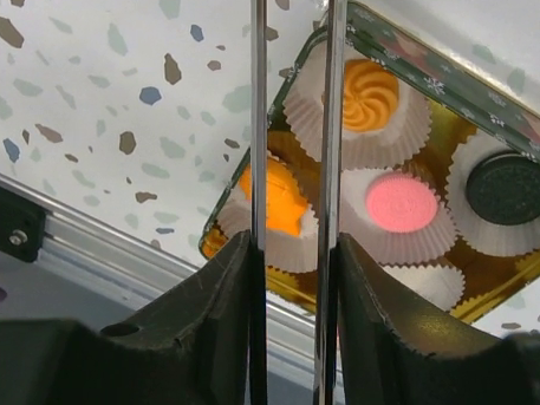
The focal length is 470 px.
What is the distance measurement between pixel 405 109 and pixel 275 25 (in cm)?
8.4

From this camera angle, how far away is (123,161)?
13.40 inches

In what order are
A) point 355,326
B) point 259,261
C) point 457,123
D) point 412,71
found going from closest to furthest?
point 355,326
point 259,261
point 412,71
point 457,123

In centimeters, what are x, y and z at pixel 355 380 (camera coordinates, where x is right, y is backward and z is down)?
(1.6, -8.9, 3.4)

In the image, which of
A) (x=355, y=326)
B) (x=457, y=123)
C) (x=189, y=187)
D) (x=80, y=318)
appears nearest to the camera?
(x=355, y=326)

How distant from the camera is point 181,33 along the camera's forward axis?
26.8 centimetres

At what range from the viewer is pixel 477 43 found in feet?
0.75

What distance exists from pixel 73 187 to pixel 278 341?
0.721 feet

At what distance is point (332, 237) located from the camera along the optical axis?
136 millimetres

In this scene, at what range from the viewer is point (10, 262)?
453 millimetres

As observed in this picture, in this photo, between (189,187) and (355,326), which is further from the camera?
(189,187)

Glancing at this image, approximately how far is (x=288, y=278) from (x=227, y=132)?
4.20 inches

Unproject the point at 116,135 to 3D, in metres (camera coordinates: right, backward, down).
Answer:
(-0.106, -0.327, -0.047)

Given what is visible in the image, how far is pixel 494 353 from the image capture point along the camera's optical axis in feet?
0.11

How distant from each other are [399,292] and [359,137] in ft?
0.58

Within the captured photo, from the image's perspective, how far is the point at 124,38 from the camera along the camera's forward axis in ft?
0.92

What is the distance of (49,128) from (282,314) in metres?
0.23

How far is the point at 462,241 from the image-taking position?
280mm

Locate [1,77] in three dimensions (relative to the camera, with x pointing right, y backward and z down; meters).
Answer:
(-0.182, -0.322, -0.085)

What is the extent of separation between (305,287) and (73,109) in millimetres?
200

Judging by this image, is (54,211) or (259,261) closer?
(259,261)

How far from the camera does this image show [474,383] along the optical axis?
38 millimetres

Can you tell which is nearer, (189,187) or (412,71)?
(412,71)
